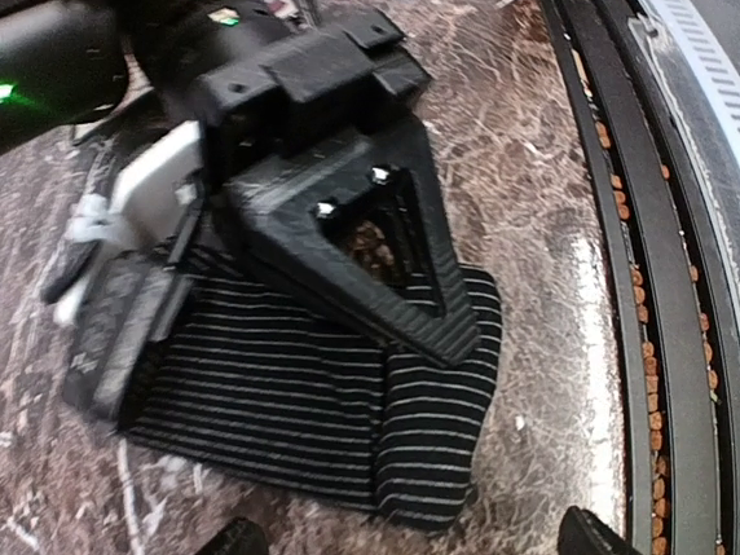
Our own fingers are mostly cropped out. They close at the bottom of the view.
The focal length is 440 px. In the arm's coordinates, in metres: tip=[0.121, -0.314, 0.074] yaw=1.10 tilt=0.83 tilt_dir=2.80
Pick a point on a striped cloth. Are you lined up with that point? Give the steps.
Striped cloth: pixel (268, 393)
Spot straight below the gripper: (434, 523)
Error right in the picture ~ -0.068 m
Error up in the picture ~ 0.050 m
Picture right, in the arm's axes = (cos(yaw), sin(yaw)) = (cos(1.10), sin(1.10)) = (0.454, 0.891)
Picture up, in the arm's axes = (-sin(yaw), cos(yaw)) = (-0.891, 0.454)
Move = error right * picture right + error up * picture up = -0.068 * (0.454, 0.891) + 0.050 * (-0.891, 0.454) = (-0.075, -0.038) m
Goal = tip + move = (0.121, -0.314) + (-0.075, -0.038) = (0.046, -0.352) m
Length of the move = sqrt((-0.075)**2 + (-0.038)**2) = 0.084 m
Lined up (within 0.02 m)? 0.084 >= 0.02, so no
